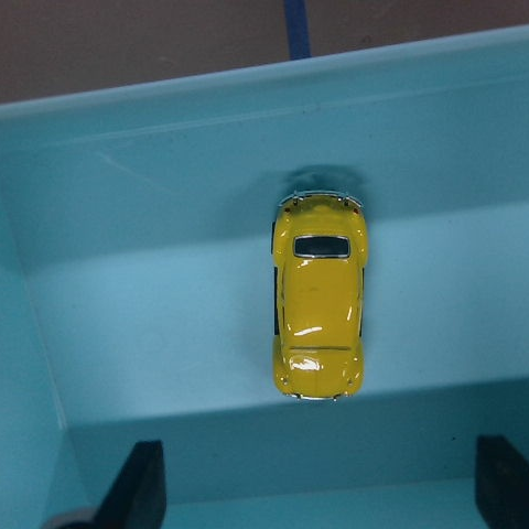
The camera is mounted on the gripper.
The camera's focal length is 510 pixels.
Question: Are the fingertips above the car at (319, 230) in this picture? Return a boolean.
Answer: False

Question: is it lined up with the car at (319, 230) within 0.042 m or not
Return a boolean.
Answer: False

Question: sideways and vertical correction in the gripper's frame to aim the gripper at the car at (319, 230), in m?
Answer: Right by 0.006 m, then up by 0.066 m

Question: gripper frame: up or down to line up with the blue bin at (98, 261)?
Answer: Up

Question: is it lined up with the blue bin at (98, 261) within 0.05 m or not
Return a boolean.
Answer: False

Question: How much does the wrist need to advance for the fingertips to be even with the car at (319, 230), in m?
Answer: 0.080 m

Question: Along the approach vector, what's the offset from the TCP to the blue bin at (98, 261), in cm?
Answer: 11.7 cm

